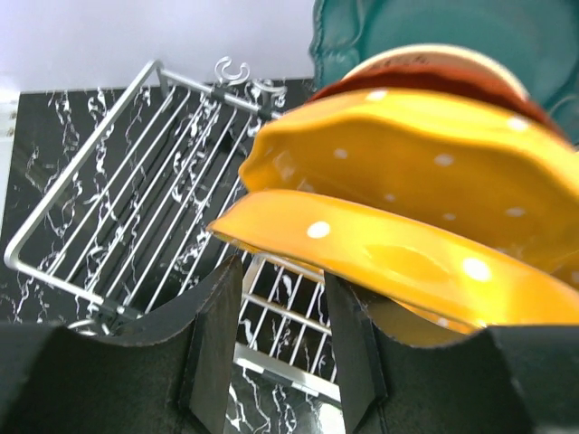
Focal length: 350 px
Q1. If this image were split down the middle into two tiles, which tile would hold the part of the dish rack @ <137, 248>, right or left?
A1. Left

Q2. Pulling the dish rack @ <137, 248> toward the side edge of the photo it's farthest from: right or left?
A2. Right

